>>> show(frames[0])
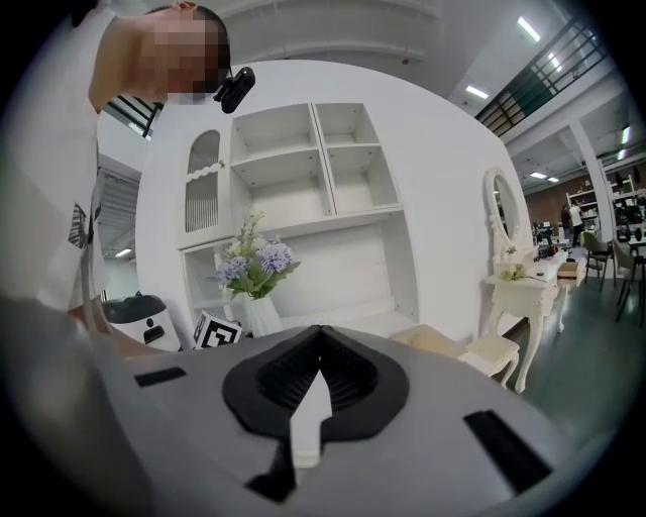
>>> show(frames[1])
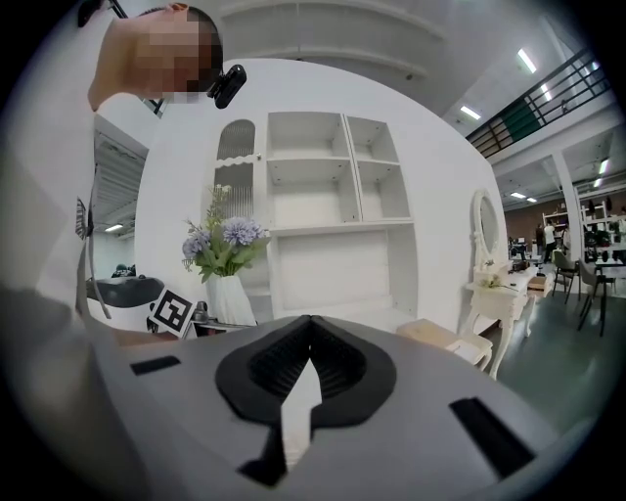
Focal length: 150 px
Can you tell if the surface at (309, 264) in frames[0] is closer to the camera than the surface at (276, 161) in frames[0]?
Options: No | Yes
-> No
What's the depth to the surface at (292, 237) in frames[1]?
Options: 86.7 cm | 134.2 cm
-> 86.7 cm
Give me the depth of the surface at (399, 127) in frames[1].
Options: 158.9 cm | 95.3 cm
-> 95.3 cm
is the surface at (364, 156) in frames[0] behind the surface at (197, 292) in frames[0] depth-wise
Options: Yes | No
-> Yes
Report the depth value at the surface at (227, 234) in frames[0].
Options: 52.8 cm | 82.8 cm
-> 52.8 cm
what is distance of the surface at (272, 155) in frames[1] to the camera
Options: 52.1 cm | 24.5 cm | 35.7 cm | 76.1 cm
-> 76.1 cm
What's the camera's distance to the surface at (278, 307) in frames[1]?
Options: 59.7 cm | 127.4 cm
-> 59.7 cm
